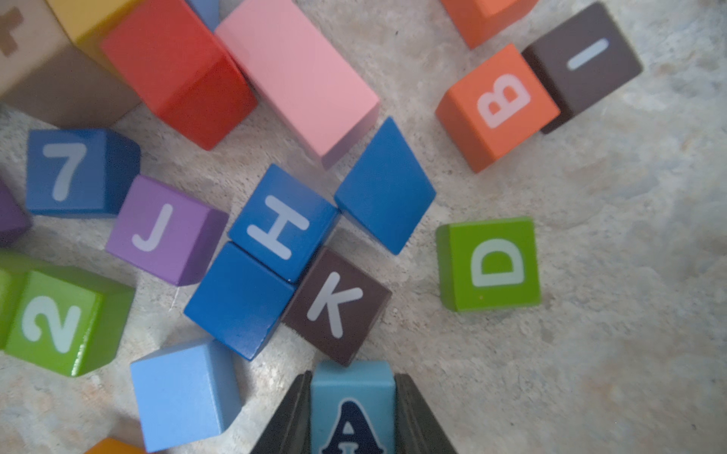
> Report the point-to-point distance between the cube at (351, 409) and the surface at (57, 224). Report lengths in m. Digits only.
0.142
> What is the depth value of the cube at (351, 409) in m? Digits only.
0.080
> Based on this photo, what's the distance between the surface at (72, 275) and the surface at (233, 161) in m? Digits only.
0.073
